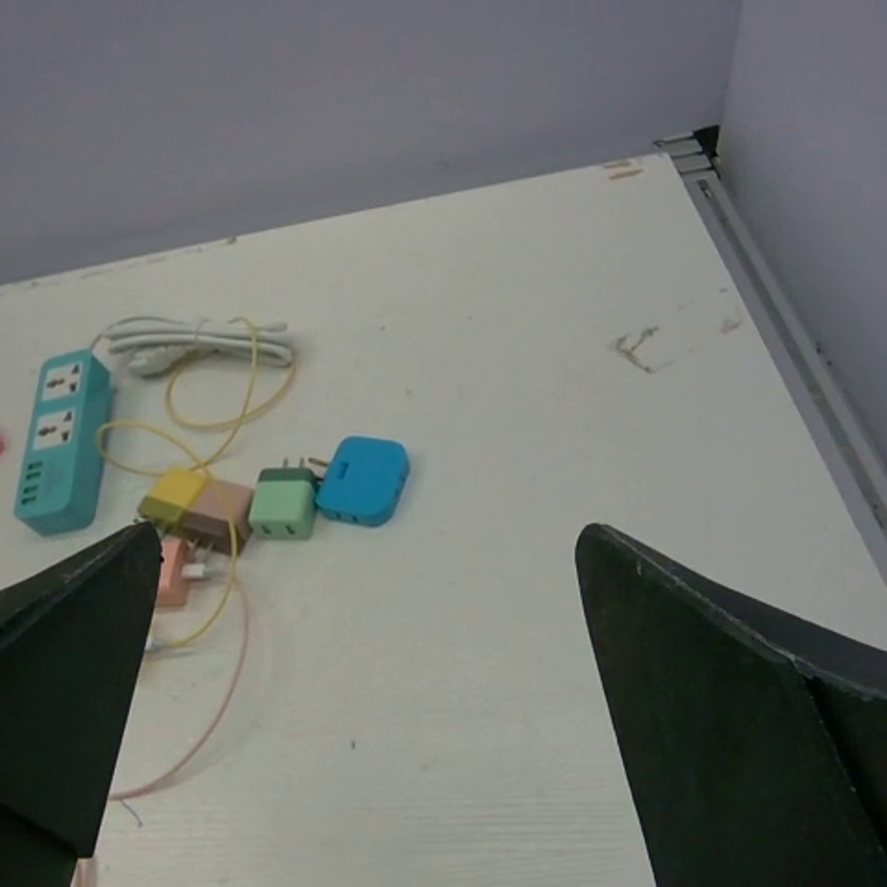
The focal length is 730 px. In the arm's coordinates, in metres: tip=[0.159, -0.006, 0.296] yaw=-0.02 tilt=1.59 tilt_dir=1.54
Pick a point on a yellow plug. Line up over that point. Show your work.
Yellow plug: pixel (176, 490)
Going straight down, the gripper lands at: (500, 855)
Error right in the image ≈ -0.204 m
Error up in the image ≈ 0.241 m
Image right, in the arm's axes = (cos(yaw), sin(yaw)) = (cos(-0.02), sin(-0.02)) = (1.000, -0.020)
Image up, in the arm's axes = (-sin(yaw), cos(yaw)) = (0.020, 1.000)
Move = error right × image right + error up × image up = -0.204 × (1.000, -0.020) + 0.241 × (0.020, 1.000) = (-0.199, 0.245) m
New position = tip + move = (0.159, -0.006) + (-0.199, 0.245) = (-0.040, 0.239) m
Length of the move = √((-0.199)² + 0.245²) = 0.316 m
Lined up to begin with (within 0.02 m)? 0.316 ≥ 0.02, so no
